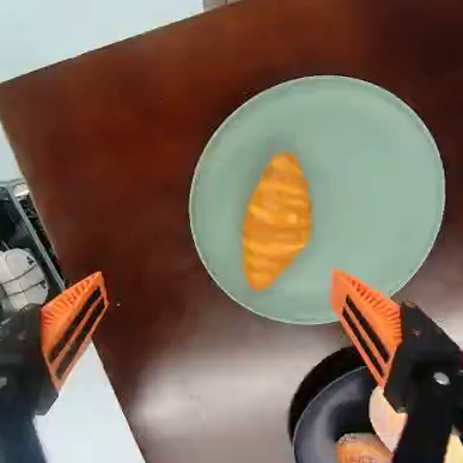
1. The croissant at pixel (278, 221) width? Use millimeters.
64 millimetres
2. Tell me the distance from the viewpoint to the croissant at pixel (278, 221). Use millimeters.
270 millimetres
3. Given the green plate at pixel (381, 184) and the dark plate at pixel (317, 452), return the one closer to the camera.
the green plate
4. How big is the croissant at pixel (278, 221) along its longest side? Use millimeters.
126 millimetres
